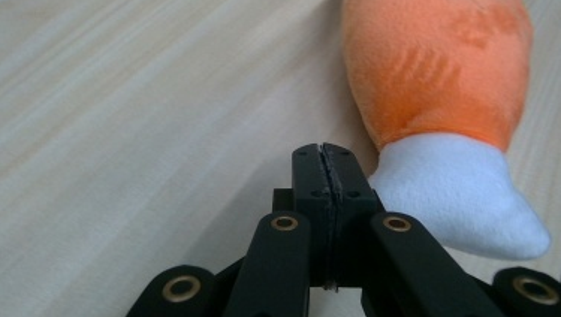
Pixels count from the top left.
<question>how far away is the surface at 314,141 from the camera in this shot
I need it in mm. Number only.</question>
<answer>137</answer>
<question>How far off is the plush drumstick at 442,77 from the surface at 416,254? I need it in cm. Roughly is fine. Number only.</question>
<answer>8</answer>
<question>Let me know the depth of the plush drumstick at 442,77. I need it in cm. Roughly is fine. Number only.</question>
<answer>12</answer>
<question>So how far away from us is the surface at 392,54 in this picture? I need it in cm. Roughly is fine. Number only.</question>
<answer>12</answer>
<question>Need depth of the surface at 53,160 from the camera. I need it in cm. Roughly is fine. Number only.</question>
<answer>12</answer>
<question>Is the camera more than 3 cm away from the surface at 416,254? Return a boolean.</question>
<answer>True</answer>
